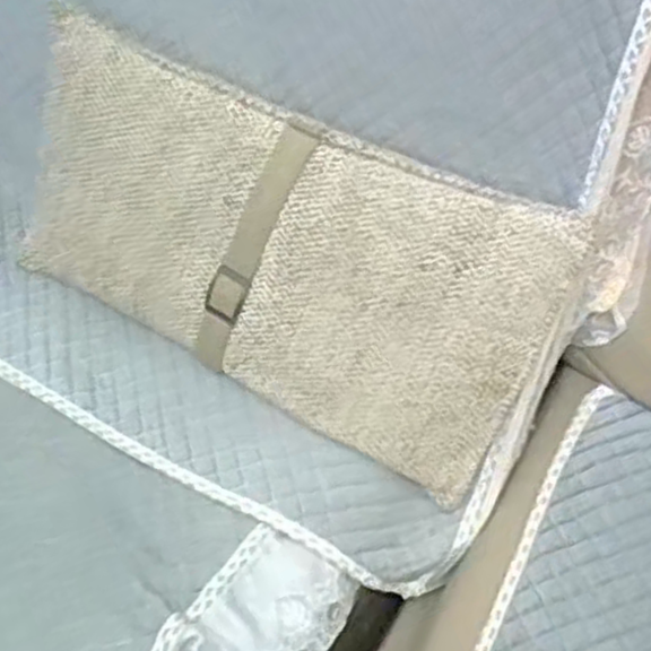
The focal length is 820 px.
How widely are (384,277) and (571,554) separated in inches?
11.87

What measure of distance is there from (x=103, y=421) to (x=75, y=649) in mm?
222

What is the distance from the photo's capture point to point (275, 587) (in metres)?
0.731

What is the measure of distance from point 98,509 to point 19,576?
0.092 metres

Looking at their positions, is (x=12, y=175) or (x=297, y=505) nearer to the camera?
(x=297, y=505)

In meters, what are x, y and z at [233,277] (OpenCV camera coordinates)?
(-0.092, -0.048, 0.821)

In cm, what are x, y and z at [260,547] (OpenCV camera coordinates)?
(-5.9, 20.2, 74.9)

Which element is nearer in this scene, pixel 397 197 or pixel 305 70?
pixel 397 197

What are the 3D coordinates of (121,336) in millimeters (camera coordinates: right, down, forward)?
(-232, 12, 939)

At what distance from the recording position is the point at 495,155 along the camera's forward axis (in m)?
0.782

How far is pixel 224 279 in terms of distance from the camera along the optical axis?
0.827 m

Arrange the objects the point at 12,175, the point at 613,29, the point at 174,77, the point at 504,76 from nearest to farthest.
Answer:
the point at 613,29 → the point at 504,76 → the point at 174,77 → the point at 12,175

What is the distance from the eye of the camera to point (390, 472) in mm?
807

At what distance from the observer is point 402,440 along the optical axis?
0.787 metres

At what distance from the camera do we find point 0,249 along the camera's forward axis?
1019mm

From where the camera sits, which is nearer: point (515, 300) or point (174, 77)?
point (515, 300)

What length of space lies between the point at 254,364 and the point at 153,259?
0.160 m

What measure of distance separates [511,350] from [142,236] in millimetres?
404

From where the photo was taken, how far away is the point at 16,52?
1.068 metres

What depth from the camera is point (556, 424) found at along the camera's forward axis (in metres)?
0.834

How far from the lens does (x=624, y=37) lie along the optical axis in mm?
684

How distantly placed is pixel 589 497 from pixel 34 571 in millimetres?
531

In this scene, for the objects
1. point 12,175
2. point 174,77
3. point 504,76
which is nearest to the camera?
point 504,76
